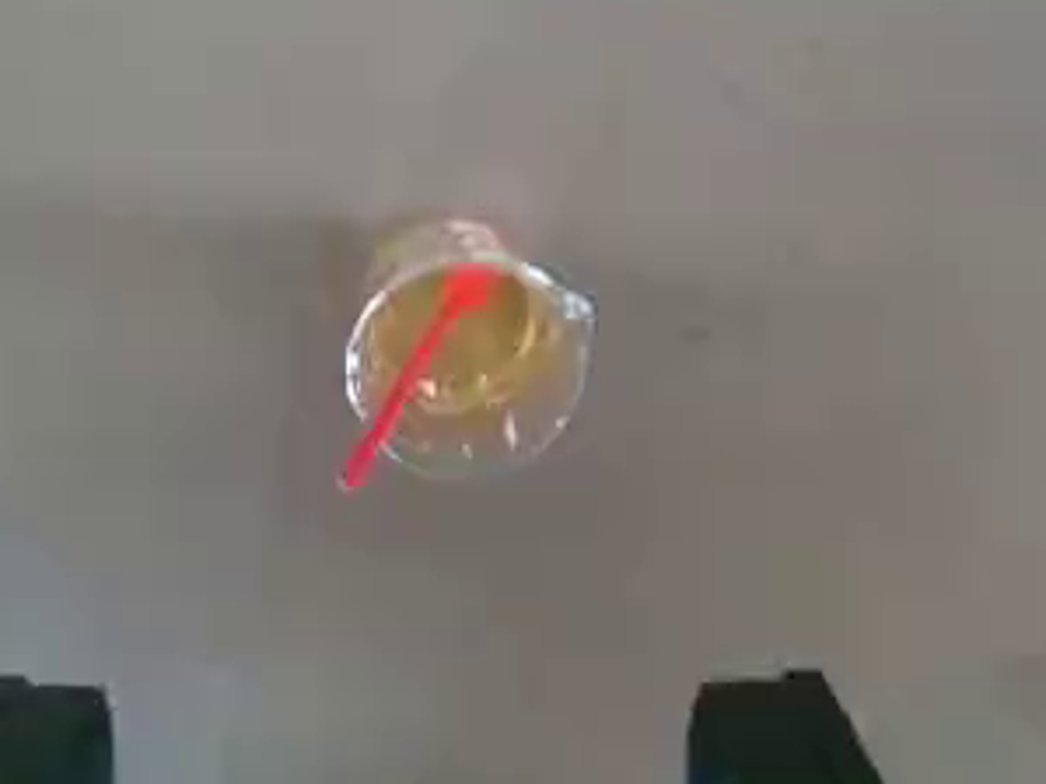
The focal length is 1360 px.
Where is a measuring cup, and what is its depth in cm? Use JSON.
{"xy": [491, 404], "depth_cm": 50.6}
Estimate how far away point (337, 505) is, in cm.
55.3
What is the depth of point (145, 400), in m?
0.54
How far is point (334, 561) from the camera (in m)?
0.56
